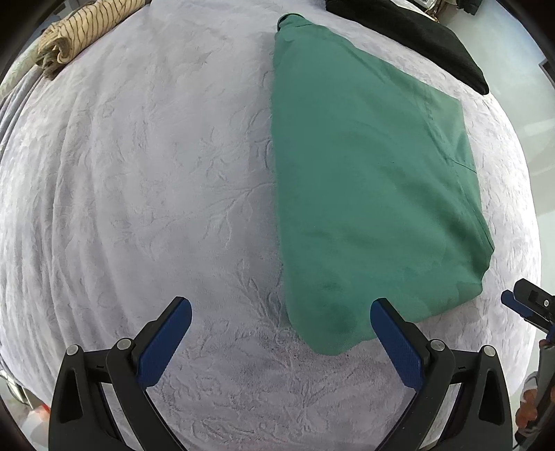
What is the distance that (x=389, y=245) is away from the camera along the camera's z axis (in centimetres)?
14.5

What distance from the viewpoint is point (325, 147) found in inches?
5.71

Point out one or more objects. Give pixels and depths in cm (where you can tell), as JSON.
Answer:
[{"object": "black garment", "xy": [416, 31]}, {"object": "bunched tan striped garment", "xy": [80, 31]}, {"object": "lilac embossed bedspread", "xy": [138, 173], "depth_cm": 18.7}, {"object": "folded green garment", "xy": [375, 180], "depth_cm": 14.3}]

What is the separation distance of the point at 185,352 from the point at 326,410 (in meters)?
0.162

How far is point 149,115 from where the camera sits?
0.203 metres

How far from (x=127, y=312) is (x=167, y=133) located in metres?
0.197

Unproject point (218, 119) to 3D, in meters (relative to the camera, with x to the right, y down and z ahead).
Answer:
(-0.067, -0.132, 0.205)

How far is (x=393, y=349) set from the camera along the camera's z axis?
76 mm

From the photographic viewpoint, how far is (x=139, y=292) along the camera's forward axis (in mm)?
169

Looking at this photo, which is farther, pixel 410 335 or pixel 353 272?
pixel 353 272

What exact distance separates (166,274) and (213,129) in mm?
157

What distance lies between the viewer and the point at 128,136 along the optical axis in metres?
0.195

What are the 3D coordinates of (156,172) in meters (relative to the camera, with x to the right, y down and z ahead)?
(-0.128, -0.068, 0.189)

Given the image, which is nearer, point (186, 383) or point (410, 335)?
point (410, 335)

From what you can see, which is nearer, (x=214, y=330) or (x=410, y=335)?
(x=410, y=335)

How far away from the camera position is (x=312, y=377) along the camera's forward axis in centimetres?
17.9

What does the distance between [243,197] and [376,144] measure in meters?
0.126

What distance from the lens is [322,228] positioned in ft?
0.467
